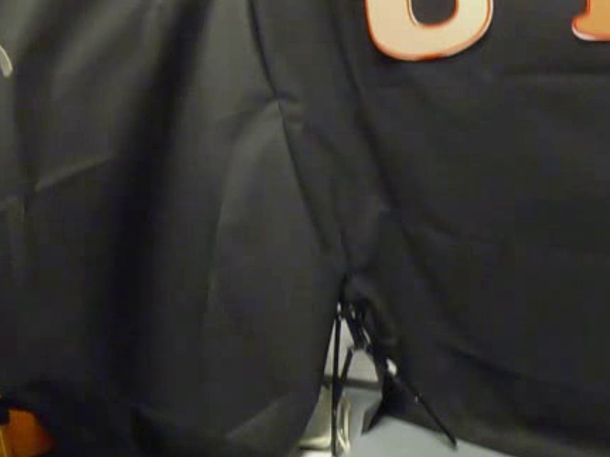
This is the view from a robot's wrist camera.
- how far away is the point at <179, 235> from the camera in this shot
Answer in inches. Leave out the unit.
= 38.9
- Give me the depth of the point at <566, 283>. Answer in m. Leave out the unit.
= 0.701
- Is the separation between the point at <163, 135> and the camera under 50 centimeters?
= no
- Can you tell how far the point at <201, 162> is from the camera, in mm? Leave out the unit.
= 1000
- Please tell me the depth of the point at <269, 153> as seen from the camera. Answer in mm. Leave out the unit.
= 1014
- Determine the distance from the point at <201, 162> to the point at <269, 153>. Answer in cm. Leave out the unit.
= 15.3
